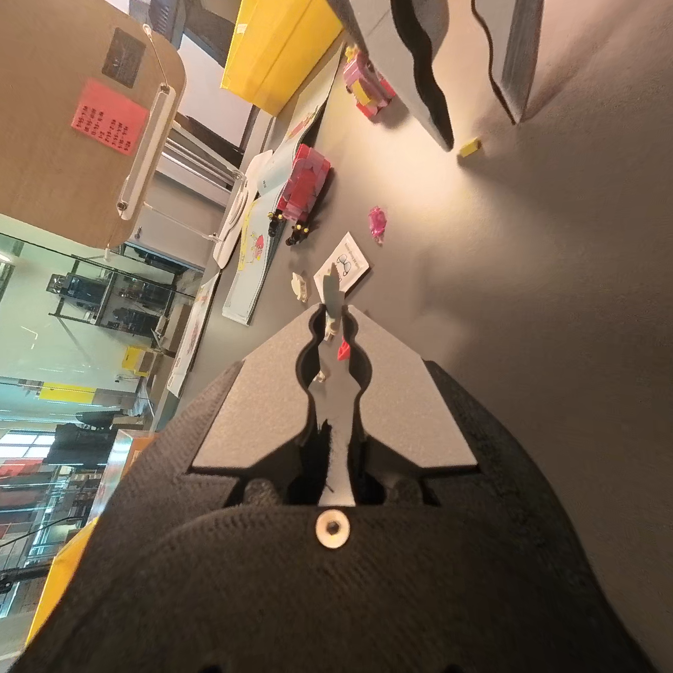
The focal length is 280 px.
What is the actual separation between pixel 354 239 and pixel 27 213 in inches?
20.34

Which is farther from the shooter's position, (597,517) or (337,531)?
(597,517)

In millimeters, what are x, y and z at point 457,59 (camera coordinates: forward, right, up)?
(191, 82, 188)

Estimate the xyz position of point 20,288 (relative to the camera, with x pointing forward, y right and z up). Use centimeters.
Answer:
(499.8, -559.4, 84.7)

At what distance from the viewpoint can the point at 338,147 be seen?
296 mm

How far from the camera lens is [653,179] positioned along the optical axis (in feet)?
0.317

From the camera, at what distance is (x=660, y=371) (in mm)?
83

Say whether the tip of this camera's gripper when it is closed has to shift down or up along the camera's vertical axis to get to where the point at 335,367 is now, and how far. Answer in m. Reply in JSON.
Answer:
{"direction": "down", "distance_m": 0.037}

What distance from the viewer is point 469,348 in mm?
129

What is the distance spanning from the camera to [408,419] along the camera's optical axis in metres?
0.076

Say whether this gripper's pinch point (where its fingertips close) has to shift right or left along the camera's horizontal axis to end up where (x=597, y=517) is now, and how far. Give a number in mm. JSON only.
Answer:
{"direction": "right", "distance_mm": 78}

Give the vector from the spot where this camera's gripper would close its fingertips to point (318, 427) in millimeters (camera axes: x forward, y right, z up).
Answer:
(40, -12, -77)

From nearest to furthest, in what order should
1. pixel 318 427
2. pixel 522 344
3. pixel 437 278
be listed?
pixel 522 344 < pixel 437 278 < pixel 318 427

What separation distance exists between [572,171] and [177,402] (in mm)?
580

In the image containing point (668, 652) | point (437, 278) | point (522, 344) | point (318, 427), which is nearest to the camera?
point (668, 652)

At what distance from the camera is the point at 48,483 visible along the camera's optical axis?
355.4 centimetres

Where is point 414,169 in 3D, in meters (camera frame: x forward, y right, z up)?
(0.193, 0.053, 0.114)

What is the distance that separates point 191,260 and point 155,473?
14.030 feet

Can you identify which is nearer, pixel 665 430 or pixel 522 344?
pixel 665 430

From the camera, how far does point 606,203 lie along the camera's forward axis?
10.5cm

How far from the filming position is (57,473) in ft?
12.170

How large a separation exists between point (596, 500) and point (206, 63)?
5313mm

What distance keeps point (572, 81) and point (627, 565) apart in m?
0.187

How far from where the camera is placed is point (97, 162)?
0.431 metres

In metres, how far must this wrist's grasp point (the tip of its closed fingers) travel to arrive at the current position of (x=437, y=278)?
0.057

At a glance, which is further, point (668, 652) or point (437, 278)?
point (437, 278)

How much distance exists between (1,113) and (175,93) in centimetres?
22.9
